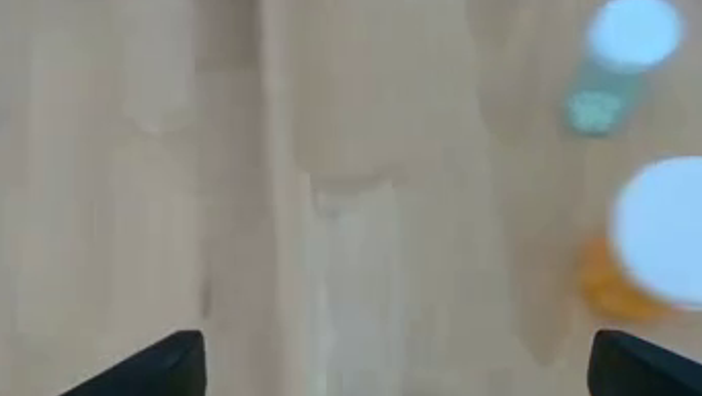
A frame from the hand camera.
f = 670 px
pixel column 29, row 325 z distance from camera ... 32 centimeters.
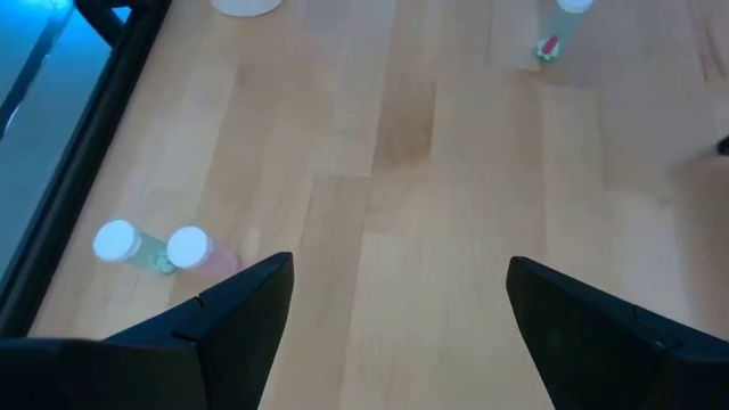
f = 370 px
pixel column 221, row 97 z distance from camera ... 35 centimeters.
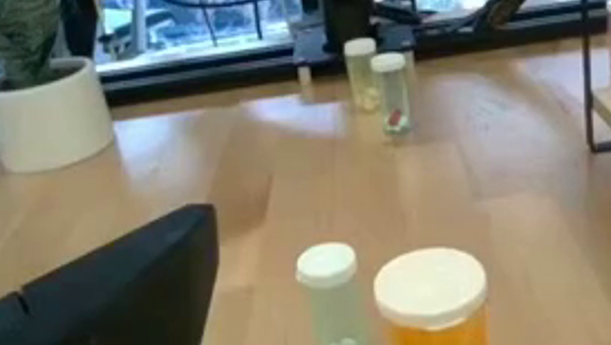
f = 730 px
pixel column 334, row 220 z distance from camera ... 48 centimeters.
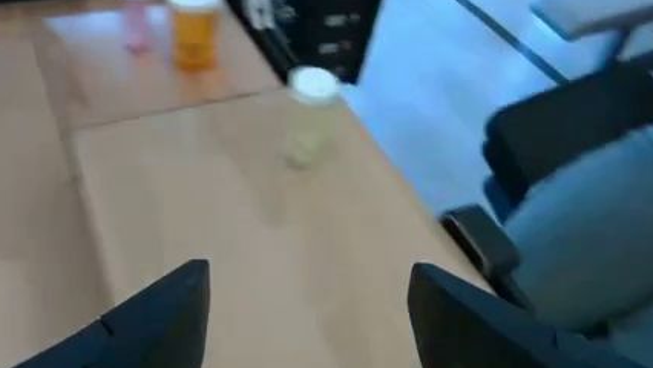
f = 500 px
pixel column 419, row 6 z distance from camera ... 240 centimeters.
